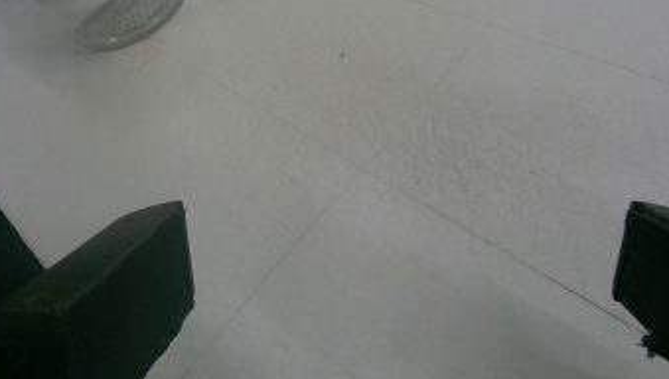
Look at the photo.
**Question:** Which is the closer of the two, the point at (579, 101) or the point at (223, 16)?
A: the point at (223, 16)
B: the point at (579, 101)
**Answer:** B

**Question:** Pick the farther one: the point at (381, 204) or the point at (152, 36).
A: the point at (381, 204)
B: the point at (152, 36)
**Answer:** B

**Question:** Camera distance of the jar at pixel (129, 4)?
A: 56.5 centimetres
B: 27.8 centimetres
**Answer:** B

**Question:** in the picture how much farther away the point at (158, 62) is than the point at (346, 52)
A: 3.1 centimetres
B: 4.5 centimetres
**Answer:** A

